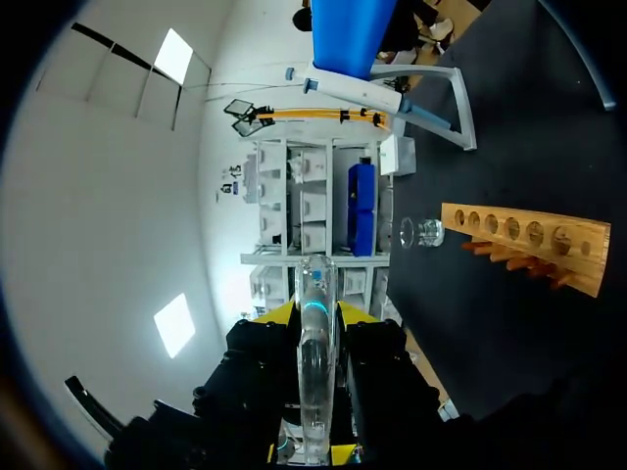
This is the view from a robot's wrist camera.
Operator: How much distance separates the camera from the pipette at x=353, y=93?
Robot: Roughly 0.203 metres.
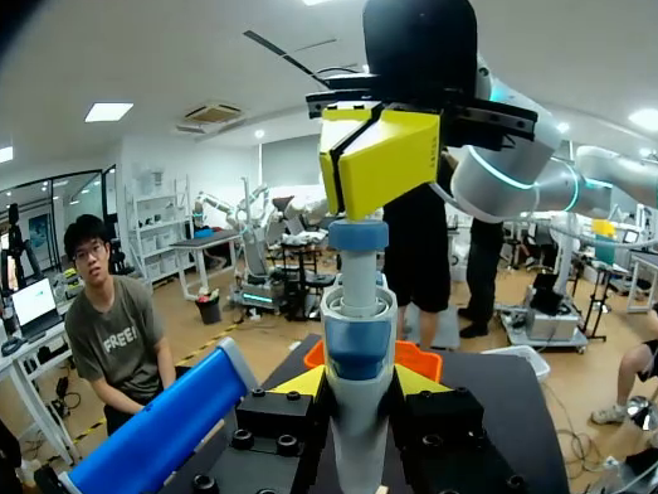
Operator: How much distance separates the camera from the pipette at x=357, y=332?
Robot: Roughly 0.076 metres.
